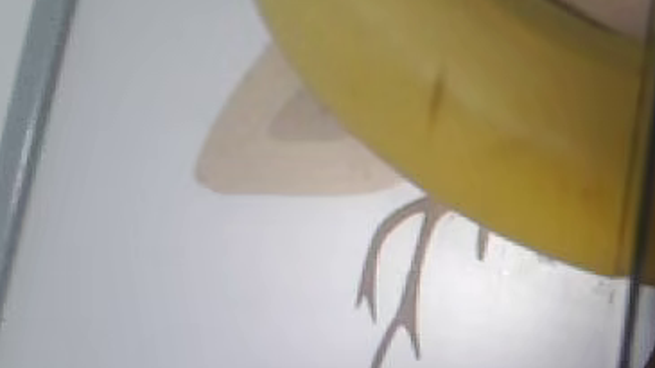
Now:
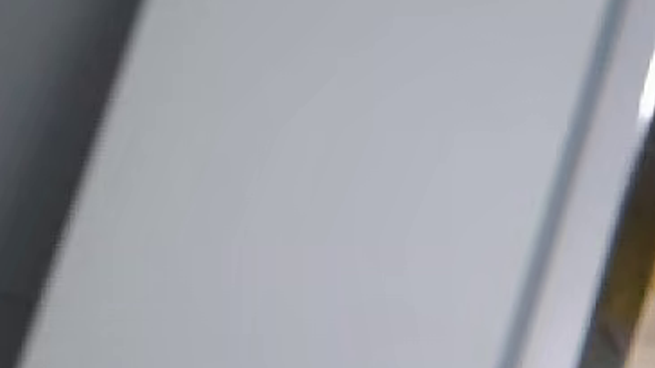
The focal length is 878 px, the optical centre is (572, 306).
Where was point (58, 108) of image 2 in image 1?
out of view
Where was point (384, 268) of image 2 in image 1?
out of view
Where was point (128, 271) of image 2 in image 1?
out of view
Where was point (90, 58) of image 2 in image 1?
out of view
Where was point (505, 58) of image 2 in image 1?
out of view
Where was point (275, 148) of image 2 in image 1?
out of view
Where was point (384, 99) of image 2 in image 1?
out of view
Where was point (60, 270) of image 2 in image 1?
out of view
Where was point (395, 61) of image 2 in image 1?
out of view
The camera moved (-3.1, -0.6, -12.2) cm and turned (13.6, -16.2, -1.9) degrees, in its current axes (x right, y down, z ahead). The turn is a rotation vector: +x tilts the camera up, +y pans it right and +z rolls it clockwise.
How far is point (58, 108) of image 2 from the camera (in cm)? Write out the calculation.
In image 1: out of view, so can't triangulate
Estimated depth ~ 39.3 cm
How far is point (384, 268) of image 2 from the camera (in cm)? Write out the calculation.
In image 1: out of view, so can't triangulate
Estimated depth ~ 32.4 cm
